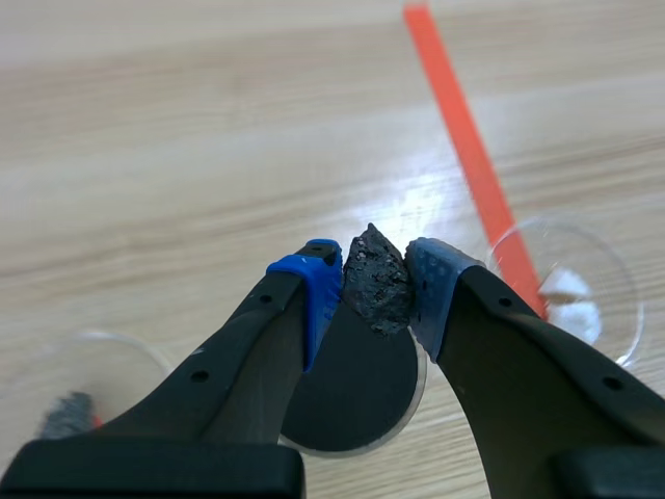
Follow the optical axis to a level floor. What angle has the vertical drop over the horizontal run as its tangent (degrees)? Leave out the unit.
69
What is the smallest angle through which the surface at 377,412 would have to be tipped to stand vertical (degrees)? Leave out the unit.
86
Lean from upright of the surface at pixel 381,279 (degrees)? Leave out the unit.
70
